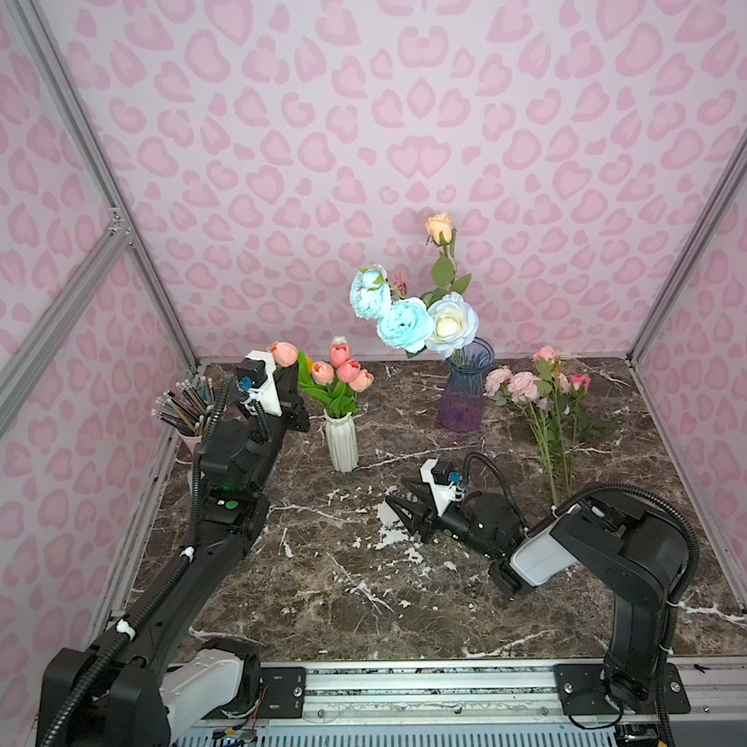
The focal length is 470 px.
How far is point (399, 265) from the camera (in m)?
1.069
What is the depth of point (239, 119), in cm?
83.9
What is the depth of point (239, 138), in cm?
86.4
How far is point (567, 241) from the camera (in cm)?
102.1
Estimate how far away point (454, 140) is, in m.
0.871
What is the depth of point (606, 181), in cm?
92.6
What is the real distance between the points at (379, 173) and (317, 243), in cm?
20.1
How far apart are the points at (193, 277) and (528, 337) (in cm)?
84.5
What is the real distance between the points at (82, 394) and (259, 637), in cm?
55.1
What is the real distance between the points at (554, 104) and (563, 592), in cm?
88.0
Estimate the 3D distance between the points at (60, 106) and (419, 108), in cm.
60.7
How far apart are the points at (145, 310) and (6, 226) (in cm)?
38.3
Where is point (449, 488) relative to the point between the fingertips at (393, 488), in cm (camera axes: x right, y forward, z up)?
9.1, -9.3, 1.9
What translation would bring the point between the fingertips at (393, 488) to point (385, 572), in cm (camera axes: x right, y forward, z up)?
-1.5, 3.1, -16.3
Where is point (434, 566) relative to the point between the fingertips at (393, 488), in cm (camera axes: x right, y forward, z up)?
7.8, 3.7, -15.5
